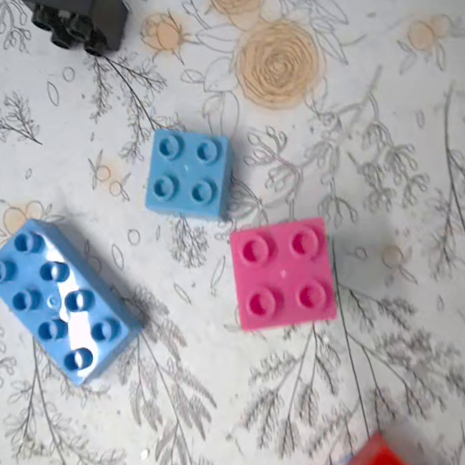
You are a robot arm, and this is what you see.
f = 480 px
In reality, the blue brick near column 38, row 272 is 1.4 in wide.
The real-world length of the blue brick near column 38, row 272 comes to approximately 2.5 in.
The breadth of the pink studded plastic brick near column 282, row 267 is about 1.2 in.
